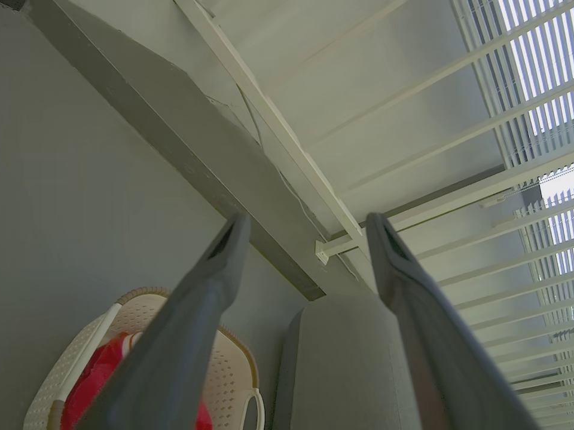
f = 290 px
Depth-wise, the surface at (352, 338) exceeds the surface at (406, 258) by 54.9 centimetres.
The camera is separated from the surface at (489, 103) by 75.3 centimetres.
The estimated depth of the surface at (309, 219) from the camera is 113.0 centimetres.
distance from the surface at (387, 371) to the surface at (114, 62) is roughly 84.1 centimetres
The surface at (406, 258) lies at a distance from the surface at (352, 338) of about 61.4 centimetres.
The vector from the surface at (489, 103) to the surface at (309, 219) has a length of 67.9 centimetres.
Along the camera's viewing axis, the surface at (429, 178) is 105.7 centimetres out.
